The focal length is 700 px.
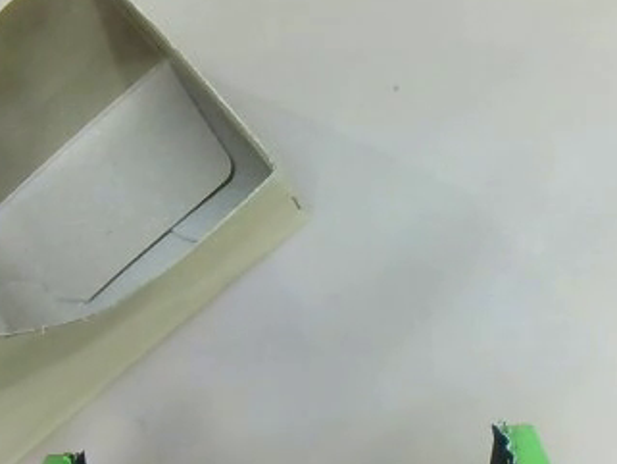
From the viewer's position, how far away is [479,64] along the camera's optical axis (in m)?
0.250

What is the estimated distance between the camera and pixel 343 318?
24.2cm

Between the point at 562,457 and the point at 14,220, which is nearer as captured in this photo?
the point at 562,457

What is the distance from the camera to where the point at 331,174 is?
24.9 cm

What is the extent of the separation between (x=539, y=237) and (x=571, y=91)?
57 millimetres

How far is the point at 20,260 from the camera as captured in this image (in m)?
0.254

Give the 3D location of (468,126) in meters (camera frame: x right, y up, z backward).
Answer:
(0.058, 0.039, -0.247)

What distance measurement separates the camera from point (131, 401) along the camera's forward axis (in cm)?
24.4

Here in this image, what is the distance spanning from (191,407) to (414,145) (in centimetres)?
12.3

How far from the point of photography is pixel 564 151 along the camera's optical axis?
0.798ft

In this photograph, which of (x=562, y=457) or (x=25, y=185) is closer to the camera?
(x=562, y=457)

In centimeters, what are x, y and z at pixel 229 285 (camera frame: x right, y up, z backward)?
(-2.8, -1.9, -24.7)

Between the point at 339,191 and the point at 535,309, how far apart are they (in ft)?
0.267

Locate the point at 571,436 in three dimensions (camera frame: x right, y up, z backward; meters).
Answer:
(0.095, -0.071, -0.229)

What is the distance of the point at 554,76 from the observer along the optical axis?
247 millimetres

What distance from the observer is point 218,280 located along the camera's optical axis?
226mm

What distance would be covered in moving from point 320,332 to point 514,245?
0.075m

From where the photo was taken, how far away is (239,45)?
258 mm

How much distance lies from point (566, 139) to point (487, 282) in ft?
0.199
